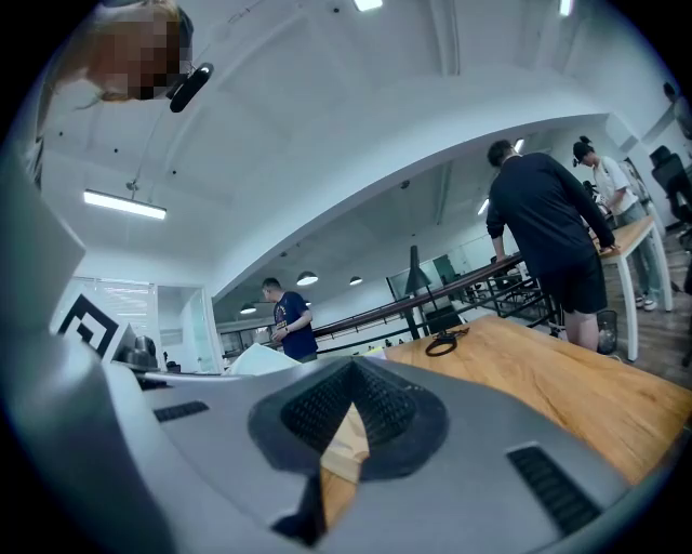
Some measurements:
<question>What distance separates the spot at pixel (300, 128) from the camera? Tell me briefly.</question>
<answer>About 1.86 m from the camera.</answer>
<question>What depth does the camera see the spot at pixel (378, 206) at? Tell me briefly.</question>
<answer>4.04 m.</answer>
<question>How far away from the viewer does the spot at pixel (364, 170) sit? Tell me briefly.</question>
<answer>It's roughly 1.50 m from the lens.</answer>
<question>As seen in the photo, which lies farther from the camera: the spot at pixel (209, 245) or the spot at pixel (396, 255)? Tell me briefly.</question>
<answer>It would be the spot at pixel (396, 255).</answer>
